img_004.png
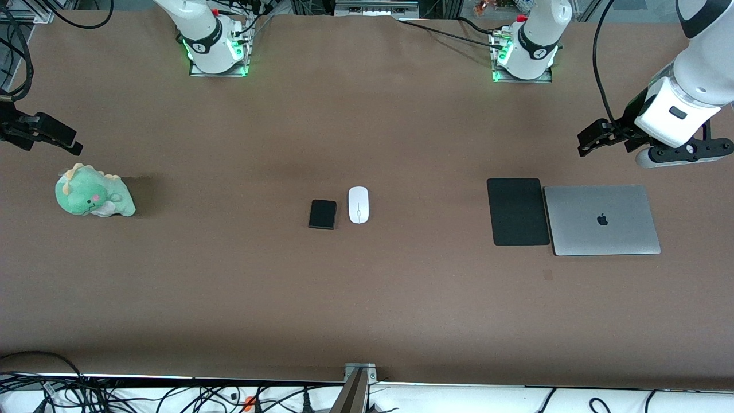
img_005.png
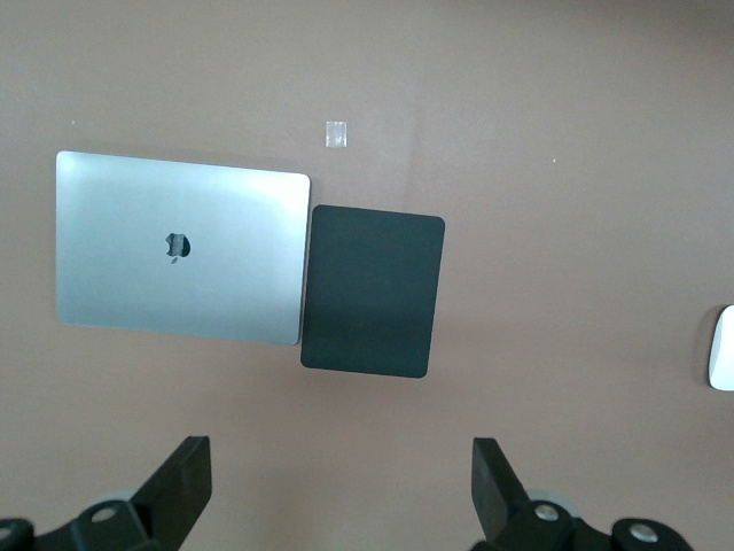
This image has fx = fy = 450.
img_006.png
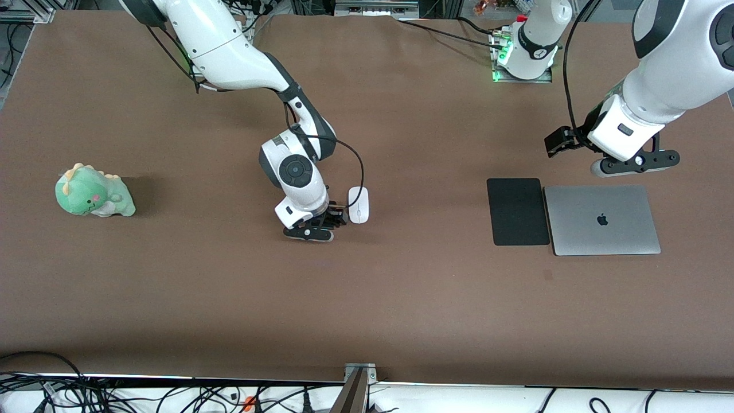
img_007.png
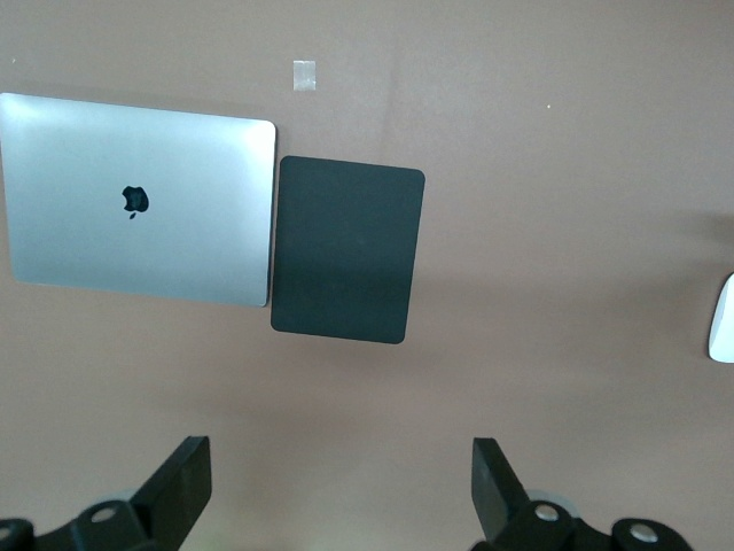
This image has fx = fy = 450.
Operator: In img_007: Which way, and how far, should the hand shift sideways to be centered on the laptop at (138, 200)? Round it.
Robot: Left by 10 in.
